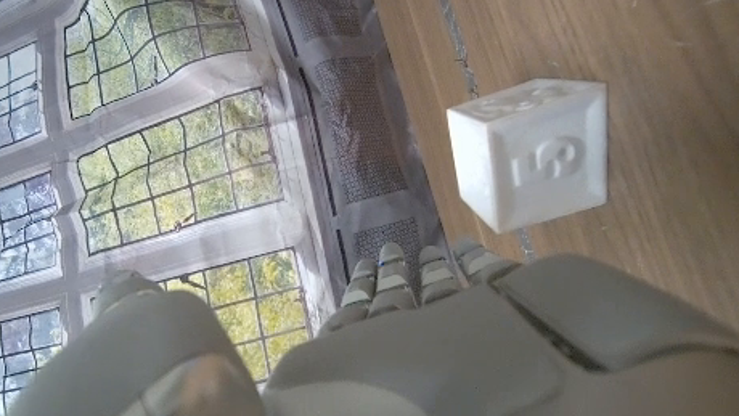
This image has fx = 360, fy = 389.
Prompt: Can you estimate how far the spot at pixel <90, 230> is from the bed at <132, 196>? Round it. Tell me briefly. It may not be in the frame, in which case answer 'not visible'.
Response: not visible

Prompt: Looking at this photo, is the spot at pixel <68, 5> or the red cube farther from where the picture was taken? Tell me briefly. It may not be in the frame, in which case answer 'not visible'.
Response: not visible

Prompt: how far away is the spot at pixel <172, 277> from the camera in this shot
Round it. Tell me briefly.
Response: 50 cm from the camera.

